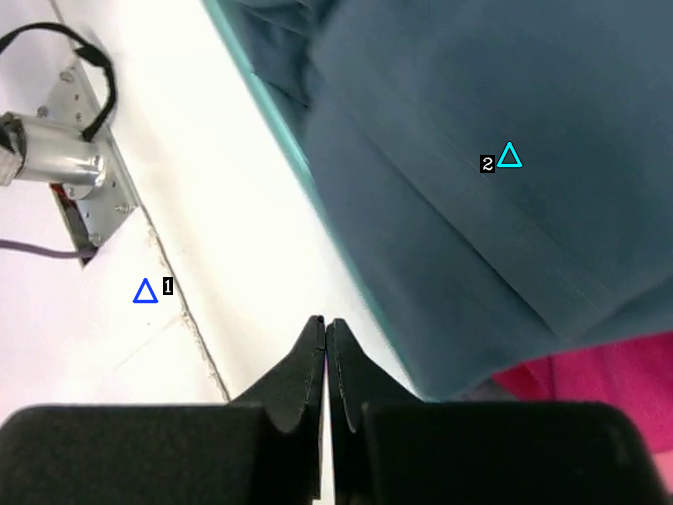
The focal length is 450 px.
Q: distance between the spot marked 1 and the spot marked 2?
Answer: 0.407 m
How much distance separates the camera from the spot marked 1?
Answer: 0.468 m
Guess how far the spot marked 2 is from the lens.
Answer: 0.166 m
